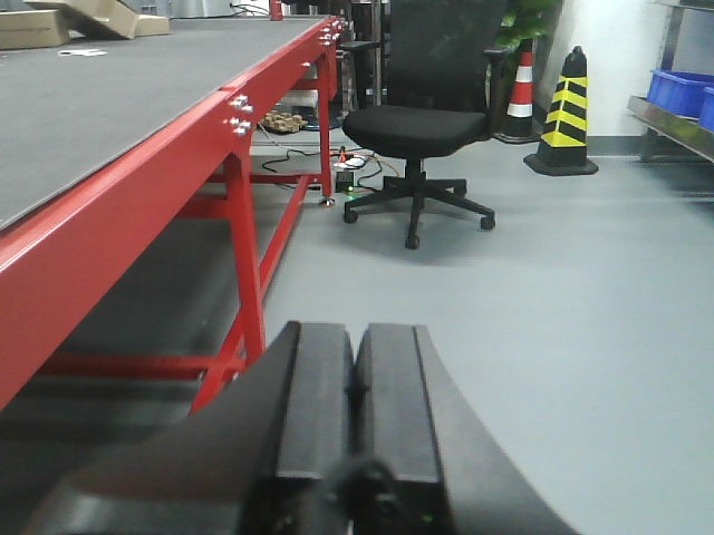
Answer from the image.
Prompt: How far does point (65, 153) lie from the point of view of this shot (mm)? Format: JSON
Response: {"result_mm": 611}

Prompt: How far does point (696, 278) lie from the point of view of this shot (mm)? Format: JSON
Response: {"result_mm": 1871}

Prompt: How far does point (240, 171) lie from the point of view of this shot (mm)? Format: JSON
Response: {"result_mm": 1041}

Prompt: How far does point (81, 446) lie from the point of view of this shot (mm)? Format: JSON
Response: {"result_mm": 1253}

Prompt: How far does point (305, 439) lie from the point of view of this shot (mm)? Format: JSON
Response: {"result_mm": 86}

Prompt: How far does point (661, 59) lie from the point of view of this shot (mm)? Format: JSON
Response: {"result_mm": 2765}

